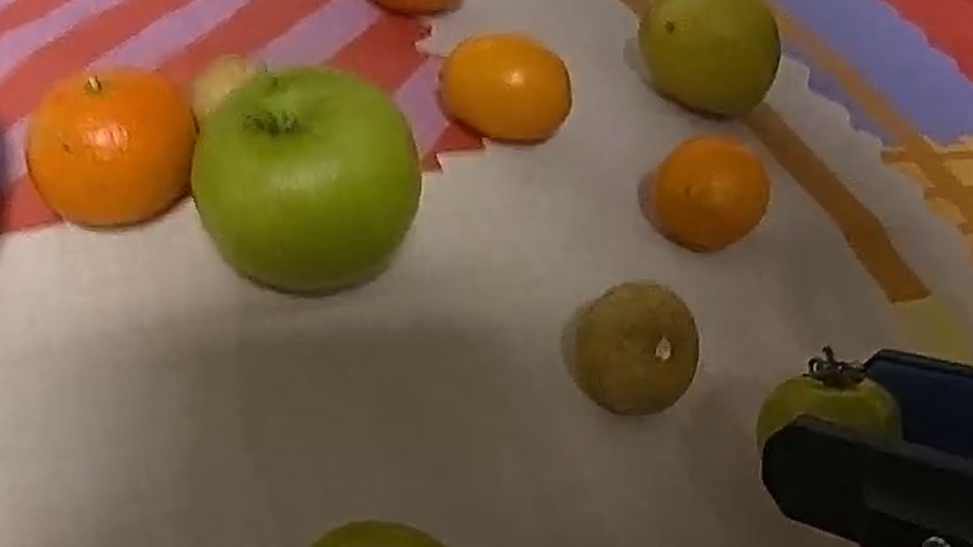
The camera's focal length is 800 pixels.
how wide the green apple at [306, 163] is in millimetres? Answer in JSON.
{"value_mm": 47}
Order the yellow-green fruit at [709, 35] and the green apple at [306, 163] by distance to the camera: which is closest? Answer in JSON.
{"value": "green apple"}
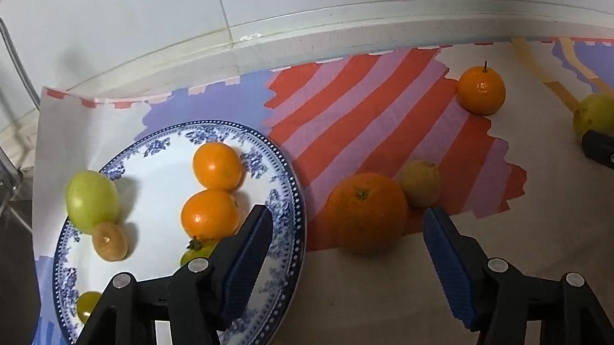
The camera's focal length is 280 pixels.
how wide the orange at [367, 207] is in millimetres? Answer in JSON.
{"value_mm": 39}
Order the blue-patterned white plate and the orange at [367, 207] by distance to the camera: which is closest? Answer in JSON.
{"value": "orange"}
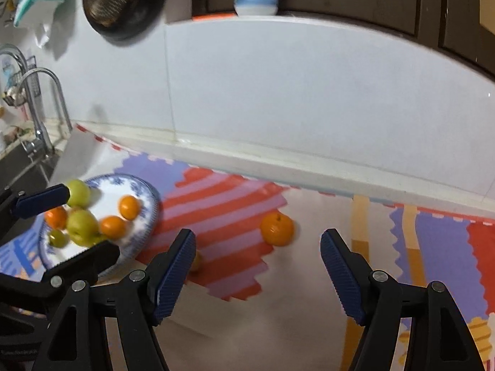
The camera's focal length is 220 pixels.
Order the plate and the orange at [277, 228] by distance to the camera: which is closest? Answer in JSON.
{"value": "orange"}
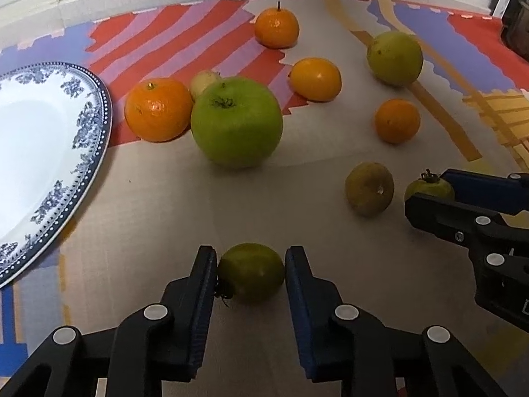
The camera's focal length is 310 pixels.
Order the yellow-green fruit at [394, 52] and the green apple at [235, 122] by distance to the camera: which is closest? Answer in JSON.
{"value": "green apple"}
